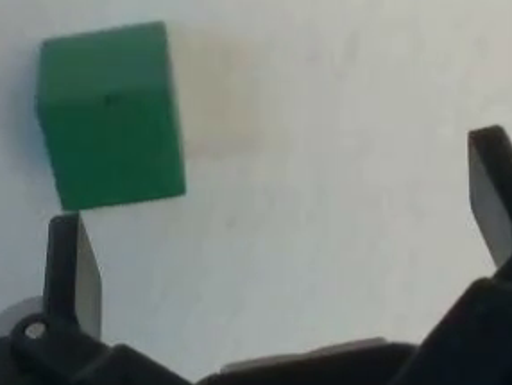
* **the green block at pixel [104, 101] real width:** 2 in.
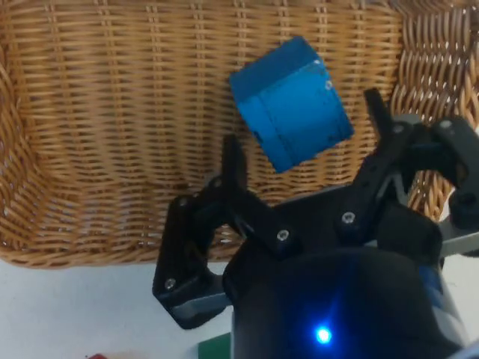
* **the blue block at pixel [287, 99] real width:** 2 in.
